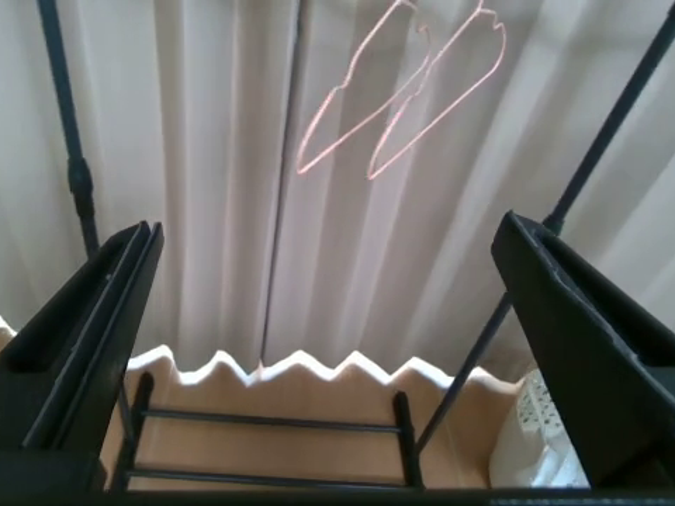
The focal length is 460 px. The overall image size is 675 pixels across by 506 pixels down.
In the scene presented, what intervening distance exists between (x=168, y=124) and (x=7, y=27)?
0.31 metres

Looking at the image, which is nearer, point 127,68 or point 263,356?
point 127,68

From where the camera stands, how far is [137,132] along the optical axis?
89.7cm

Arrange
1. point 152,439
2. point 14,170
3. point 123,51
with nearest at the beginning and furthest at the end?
point 123,51, point 14,170, point 152,439

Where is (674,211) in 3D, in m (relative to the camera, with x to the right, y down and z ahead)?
(0.751, -0.094, 1.112)

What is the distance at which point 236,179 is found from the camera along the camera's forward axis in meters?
0.98

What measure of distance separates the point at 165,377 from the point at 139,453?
0.779ft

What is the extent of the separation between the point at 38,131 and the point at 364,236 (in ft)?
2.42

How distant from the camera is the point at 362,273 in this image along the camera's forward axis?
119.7 centimetres

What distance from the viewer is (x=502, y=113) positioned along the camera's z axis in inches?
36.25

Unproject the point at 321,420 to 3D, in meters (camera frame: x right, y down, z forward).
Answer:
(-0.049, 0.481, 1.335)

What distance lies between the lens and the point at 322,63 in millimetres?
823

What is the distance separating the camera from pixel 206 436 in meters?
1.24

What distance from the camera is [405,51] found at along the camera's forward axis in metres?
0.83

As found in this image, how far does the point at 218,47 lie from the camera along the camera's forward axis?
801mm

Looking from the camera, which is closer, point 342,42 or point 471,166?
point 342,42

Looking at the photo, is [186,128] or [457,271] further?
[457,271]

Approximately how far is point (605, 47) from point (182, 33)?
2.452 ft

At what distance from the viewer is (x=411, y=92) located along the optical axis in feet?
2.92

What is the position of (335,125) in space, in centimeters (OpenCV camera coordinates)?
(-0.6, -25.3, 91.9)

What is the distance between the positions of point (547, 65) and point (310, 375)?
104.1 centimetres

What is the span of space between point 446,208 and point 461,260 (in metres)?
0.21

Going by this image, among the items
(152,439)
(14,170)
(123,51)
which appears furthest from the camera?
(152,439)
